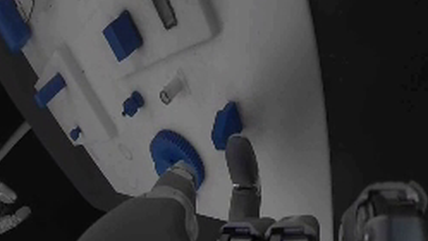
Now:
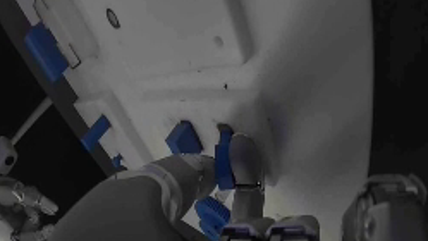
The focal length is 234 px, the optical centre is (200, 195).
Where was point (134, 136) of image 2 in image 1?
[87, 88]
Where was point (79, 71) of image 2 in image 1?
[37, 34]
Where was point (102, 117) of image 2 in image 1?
[56, 76]
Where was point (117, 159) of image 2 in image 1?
[75, 132]
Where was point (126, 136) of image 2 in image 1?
[78, 87]
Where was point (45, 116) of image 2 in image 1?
[19, 145]
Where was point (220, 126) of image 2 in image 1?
out of view
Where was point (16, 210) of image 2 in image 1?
out of view
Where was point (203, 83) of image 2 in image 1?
out of view
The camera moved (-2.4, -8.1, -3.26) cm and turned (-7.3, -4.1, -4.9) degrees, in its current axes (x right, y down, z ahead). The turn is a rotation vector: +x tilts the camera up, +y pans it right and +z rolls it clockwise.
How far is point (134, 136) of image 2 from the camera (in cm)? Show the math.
Match in image 1: (87, 88)
Lens distortion: too large to triangulate
Depth by eye: about 25.9 cm
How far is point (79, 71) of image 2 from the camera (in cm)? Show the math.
Match in image 1: (37, 34)
Lens distortion: too large to triangulate
Depth by eye: about 25.4 cm
